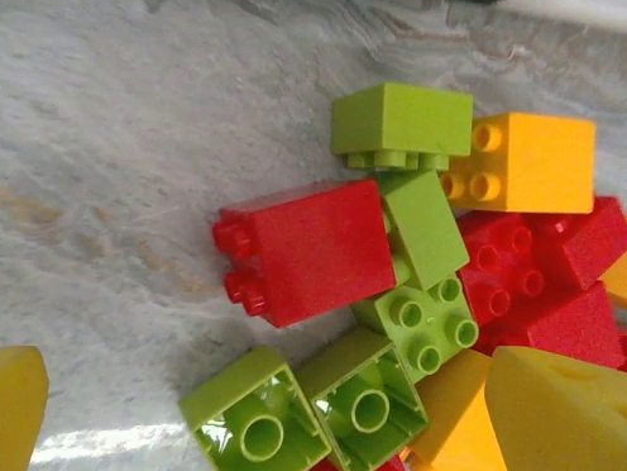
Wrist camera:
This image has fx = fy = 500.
If y counts upward from the bottom of the image, does max(y of the orange-yellow brick at pixel x=523, y=161, y of the red brick at pixel x=306, y=251) equal the y of the orange-yellow brick at pixel x=523, y=161?
yes

In the camera image, is it false that the orange-yellow brick at pixel x=523, y=161 isn't on the red brick at pixel x=306, y=251's left?
no

Which side of the lime brick at pixel x=424, y=226 do I nudge, right or left, so it ends up closer to the middle of the image?
right

To approach the orange-yellow brick at pixel x=523, y=161 from its side facing away from the gripper, should you come in from the left or right, in the camera's view?
right

Shifting my gaze from the lime brick at pixel x=424, y=226 to the red brick at pixel x=306, y=251 in this shot, do my eyes move right or left?
left

